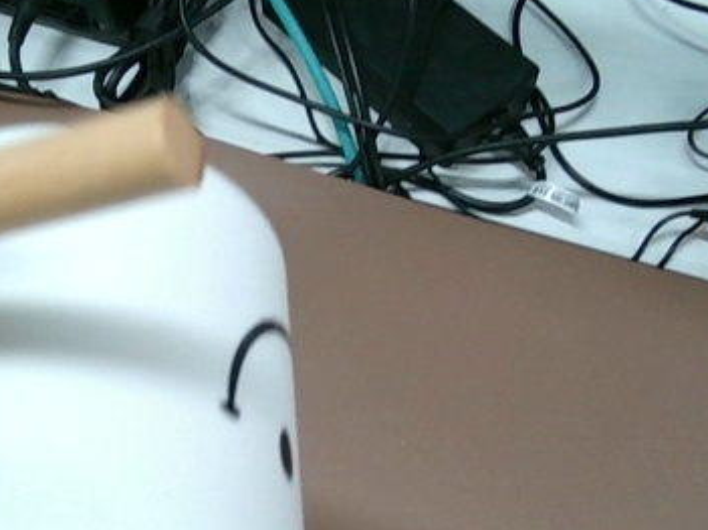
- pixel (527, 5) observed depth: 58.7 cm.
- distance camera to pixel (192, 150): 8.2 cm.
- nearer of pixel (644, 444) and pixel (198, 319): Pixel (198, 319).
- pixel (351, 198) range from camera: 48.0 cm.
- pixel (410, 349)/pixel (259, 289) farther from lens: Pixel (410, 349).
